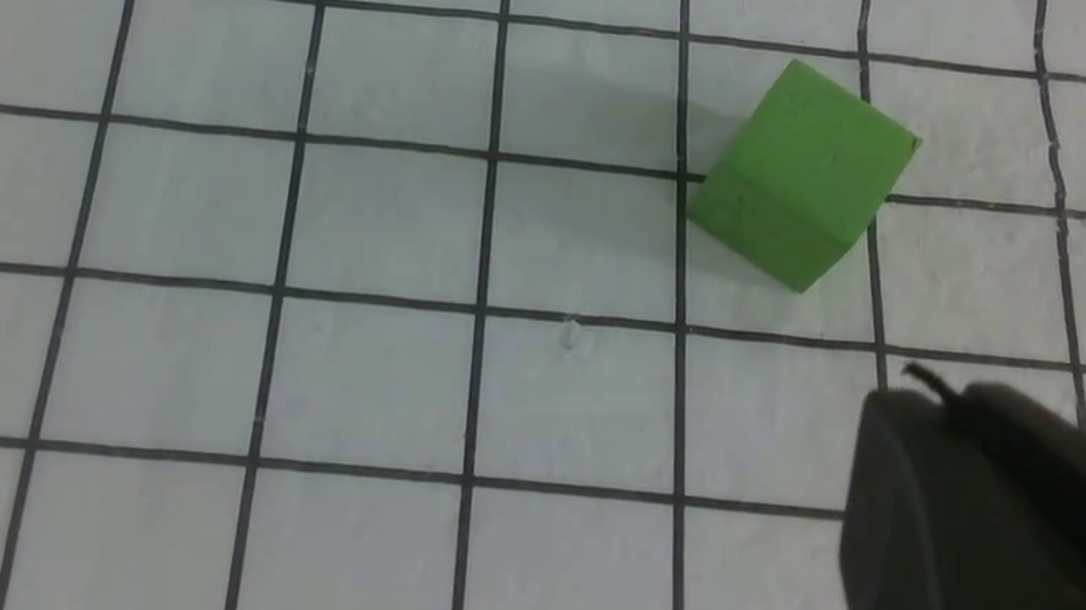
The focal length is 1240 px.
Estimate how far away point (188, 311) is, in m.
0.286
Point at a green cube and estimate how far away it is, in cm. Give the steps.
Pixel: (802, 170)
Opposite edges: (746, 260), (859, 98)
Span in pixels = √((859 - 746)² + (260 - 98)²) = 198 px
True span ≈ 4.6 cm
Distance from the camera = focal length · true span / span in pixels = 1240 · 4.6 / 198 = 28.8 cm
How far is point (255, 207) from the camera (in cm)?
29.8
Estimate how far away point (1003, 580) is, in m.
0.087
